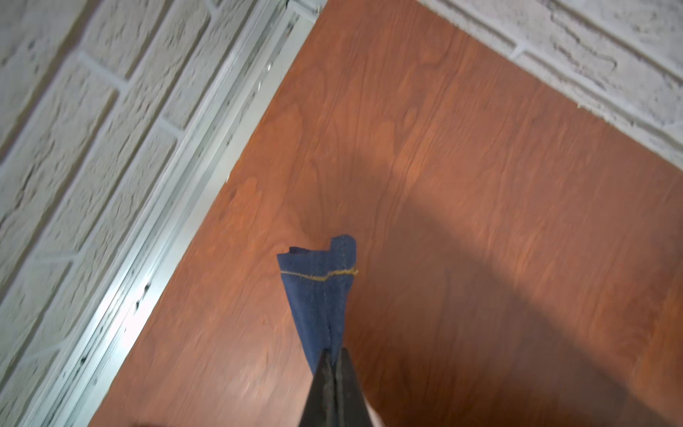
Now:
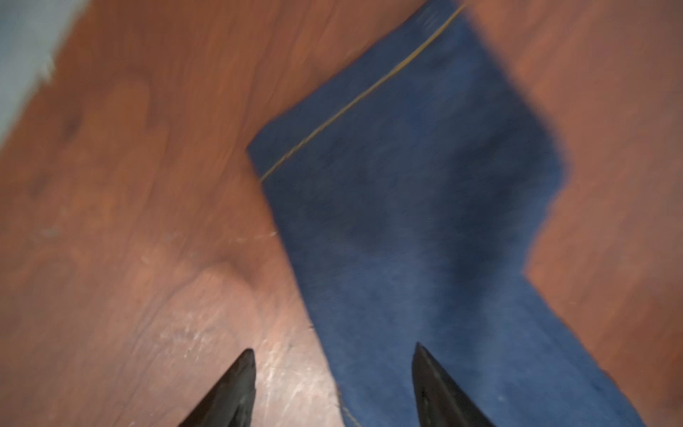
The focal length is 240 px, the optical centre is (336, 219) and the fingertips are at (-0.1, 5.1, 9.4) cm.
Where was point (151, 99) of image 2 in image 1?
[257, 182]
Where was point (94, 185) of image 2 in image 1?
[237, 214]
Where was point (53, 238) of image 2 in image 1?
[224, 235]
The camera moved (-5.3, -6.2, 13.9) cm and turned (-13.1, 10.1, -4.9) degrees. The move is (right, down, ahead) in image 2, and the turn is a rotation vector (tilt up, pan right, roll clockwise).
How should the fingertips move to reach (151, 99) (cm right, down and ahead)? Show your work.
Same point in image 1: (257, 182)
Lens distortion: small
Without the rotation = (257, 182) rotated by (13.1, -10.1, 4.9) degrees = (205, 107)
Disparity in x = 205 − 151 = 54 px
Pixels from centre = 205 − 336 = -131 px
Depth = (focal length × move right − pixels from centre × move ahead) / disparity = (240 × (-5.3) − (-131) × 13.9) / 54 = (-1272 − (-1820.9)) / 54 = 548.9 / 54 = 10.2 cm
Right of the camera ≈ -7.9 cm
Down from the camera ≈ -4.8 cm
From the fingertips = (right, down, depth) − fingertips = (-7.9, -4.8, 10.2) − (-0.1, 5.1, 9.4) = (-7.8, -9.9, 0.8) cm
Would closing now pinch that exact spot? no
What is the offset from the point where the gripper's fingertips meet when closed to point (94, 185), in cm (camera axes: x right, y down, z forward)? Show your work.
Same point in image 1: (237, 214)
Lens distortion: small
Without the rotation = (237, 214) rotated by (13.1, -10.1, 4.9) degrees = (181, 143)
Disparity in x = 181 − 94 = 87 px
Pixels from centre = 181 − 336 = -155 px
Depth = (focal length × move right − pixels from centre × move ahead) / disparity = (240 × (-5.3) − (-155) × 13.9) / 87 = (-1272 − (-2154.5)) / 87 = 882.5 / 87 = 10.1 cm
Right of the camera = (x − centre x) × depth / focal length = (94 − 336) × 10.1 / 240 = -10.2 cm
Down from the camera = (y − centre y) × depth / focal length = (185 − 219) × 10.1 / 240 = -1.4 cm
From the fingertips = (right, down, depth) − fingertips = (-10.2, -1.4, 10.1) − (-0.1, 5.1, 9.4) = (-10.1, -6.5, 0.7) cm
Would closing now pinch that exact spot? no
